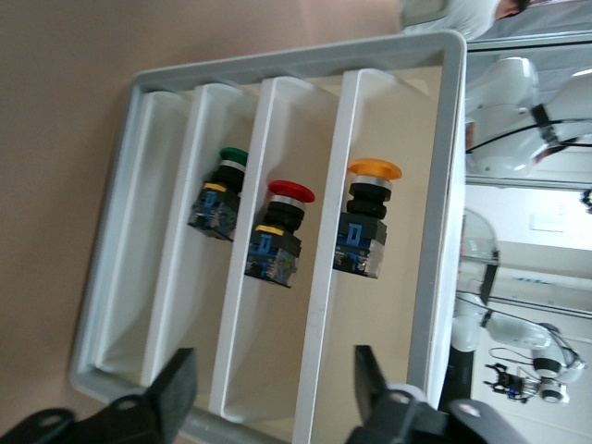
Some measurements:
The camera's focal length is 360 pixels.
Q: What is the distance between the camera and the orange-yellow-capped button @ x=369, y=217? Measure in meters. Roughly is fine. Number only.
A: 0.24
Q: What's farther from the viewpoint: the green-capped button @ x=225, y=189 or the red-capped button @ x=282, y=231?
A: green-capped button
Q: is the camera less than 0.2 metres away from the surface at x=454, y=404
A: Yes.
Q: What's the distance to the surface at x=431, y=277 from the camera position? Measure in meters. Roughly is fine. Number only.
A: 0.20
Q: What distance separates the surface at x=487, y=425 from the camera? Measure in meters. Roughly is fine. Number only.
A: 0.10
Q: How far from the camera would you say the surface at x=87, y=30 is? Measure in meters. Roughly is fine. Number only.
A: 0.29
Q: the depth at the surface at x=319, y=78? Measure in meters. Roughly is fine. Number only.
A: 0.27
Q: Relative to the camera, is the surface at x=144, y=111 farther off than the surface at x=440, y=257?
A: Yes.
